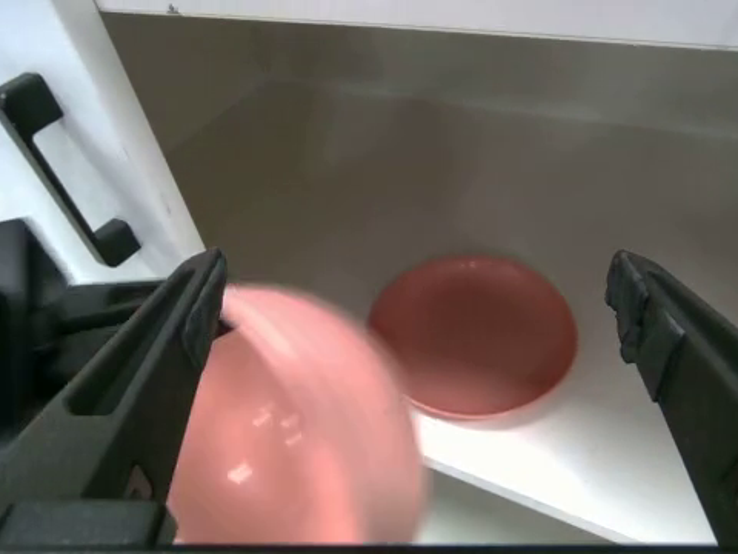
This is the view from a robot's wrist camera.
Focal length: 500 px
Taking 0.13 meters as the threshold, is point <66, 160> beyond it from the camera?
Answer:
Yes
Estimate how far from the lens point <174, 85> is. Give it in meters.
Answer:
0.610
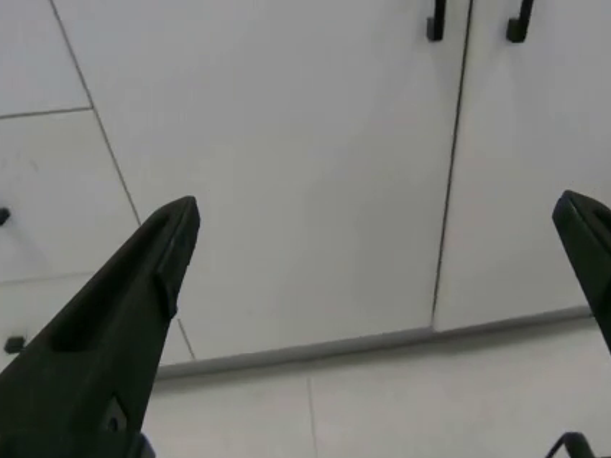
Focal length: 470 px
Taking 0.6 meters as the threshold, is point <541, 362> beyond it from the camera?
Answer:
Yes
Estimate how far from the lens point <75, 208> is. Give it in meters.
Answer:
0.551
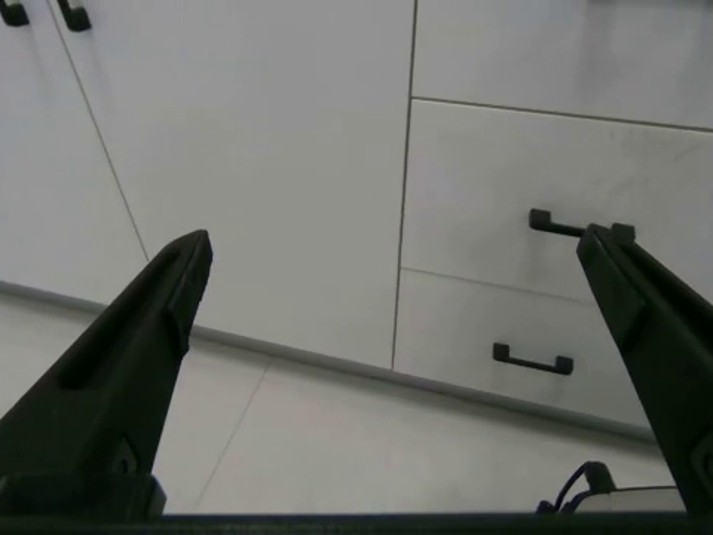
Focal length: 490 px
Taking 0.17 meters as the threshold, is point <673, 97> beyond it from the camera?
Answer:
Yes
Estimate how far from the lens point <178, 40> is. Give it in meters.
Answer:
0.482
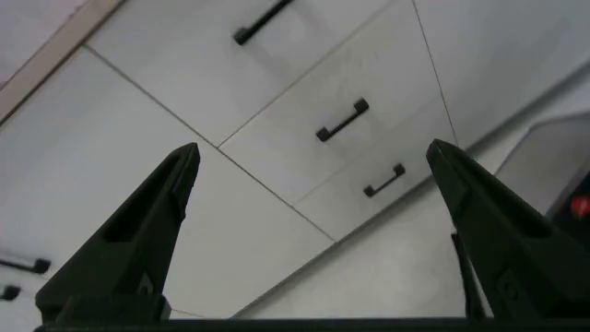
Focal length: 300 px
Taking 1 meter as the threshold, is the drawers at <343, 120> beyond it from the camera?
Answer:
No
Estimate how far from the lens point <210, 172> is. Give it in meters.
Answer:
0.473
